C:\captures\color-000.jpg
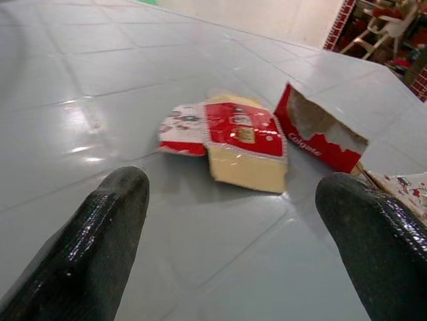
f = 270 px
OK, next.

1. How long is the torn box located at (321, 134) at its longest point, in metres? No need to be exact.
0.10 m
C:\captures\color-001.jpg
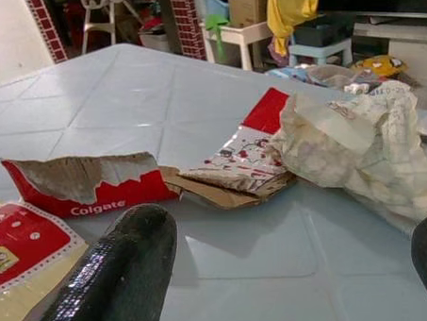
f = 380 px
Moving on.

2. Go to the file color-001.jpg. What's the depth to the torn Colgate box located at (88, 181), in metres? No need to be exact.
0.27 m
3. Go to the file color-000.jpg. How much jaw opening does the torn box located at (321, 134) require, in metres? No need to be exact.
0.04 m
